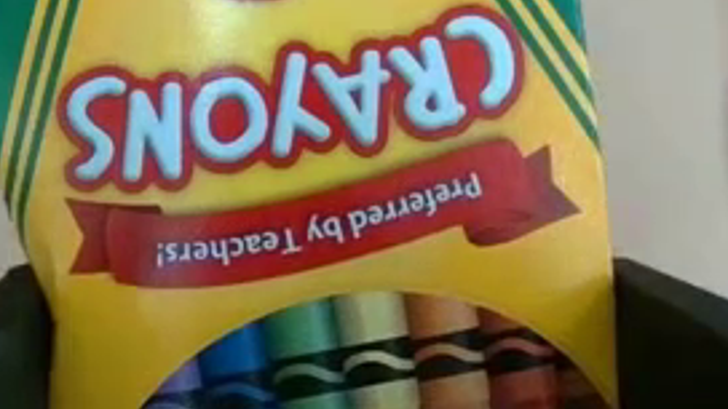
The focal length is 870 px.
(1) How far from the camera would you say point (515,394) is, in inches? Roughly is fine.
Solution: About 4 in
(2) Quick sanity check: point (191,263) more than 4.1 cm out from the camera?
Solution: Yep
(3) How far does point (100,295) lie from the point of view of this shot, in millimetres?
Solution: About 94 mm
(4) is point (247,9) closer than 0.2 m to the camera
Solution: Yep
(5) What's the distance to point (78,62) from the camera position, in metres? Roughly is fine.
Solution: About 0.09 m
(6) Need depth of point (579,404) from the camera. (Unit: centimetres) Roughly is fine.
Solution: About 10 cm
